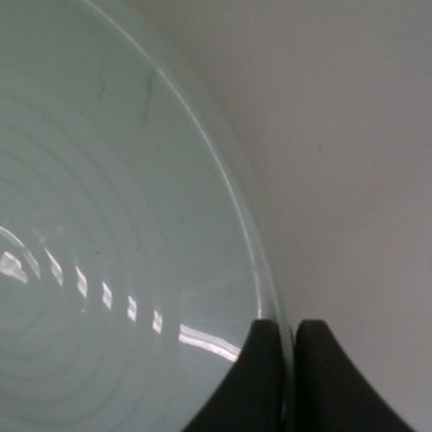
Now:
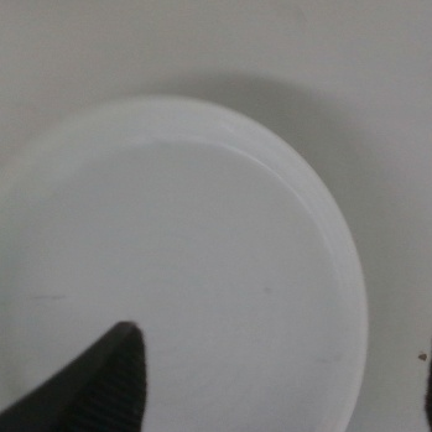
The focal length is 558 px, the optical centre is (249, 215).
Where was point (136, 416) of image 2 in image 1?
on the gripper
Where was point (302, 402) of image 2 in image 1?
hidden
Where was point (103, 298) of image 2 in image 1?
out of view
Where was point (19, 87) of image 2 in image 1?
out of view
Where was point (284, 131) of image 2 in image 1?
out of view
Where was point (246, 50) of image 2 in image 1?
out of view
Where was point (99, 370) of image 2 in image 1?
on the gripper
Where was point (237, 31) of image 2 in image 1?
out of view
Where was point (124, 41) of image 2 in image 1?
out of view
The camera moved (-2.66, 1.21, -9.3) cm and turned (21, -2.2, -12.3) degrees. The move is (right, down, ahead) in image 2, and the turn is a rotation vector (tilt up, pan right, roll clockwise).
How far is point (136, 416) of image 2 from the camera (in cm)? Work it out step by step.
Same point in image 1: it moves with the camera, so can't triangulate
Estimated depth ≈ 11.2 cm
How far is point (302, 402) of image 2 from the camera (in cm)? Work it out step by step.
Same point in image 1: hidden, so can't triangulate
Estimated depth ≈ 22.1 cm
